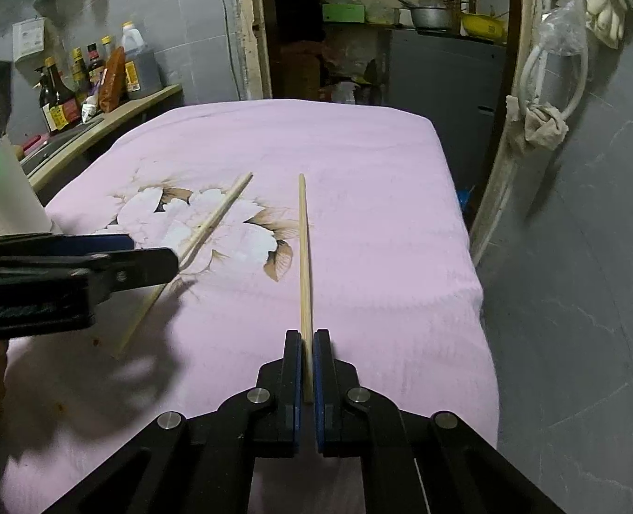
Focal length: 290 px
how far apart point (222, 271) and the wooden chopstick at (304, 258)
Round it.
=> around 5 cm
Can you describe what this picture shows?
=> A black gripper holds one thin wooden stick over a pink floral cloth while another black gripper reaches in from the left near a second stick, with bottles on a shelf and a doorway behind.
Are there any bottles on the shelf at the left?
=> Yes, several bottles.
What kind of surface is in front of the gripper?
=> A surface covered with a pink floral cloth
